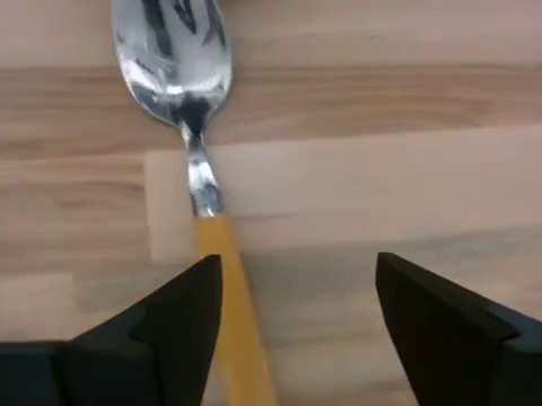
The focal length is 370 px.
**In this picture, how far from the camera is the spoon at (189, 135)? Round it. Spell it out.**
Fifteen centimetres

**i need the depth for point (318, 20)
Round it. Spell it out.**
Sixteen centimetres

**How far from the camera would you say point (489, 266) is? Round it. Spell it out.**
Sixteen centimetres

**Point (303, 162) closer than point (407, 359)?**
No

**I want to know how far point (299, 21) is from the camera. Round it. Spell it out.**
Sixteen centimetres

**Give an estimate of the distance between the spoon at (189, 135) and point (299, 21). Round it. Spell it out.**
Seven centimetres

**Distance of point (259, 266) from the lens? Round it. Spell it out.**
Fifteen centimetres

